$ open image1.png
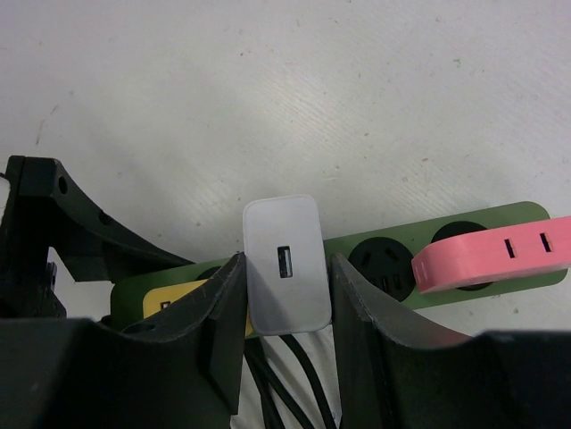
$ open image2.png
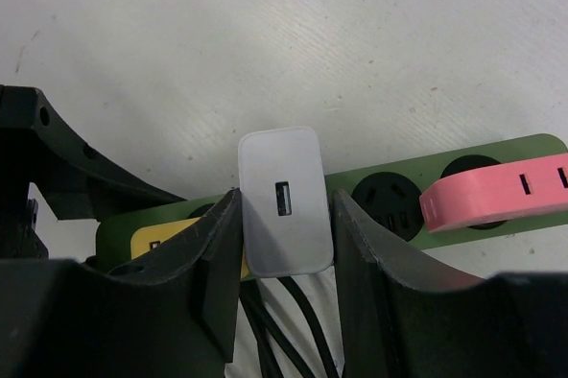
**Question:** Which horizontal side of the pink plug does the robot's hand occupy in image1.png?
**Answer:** left

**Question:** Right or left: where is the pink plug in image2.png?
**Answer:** right

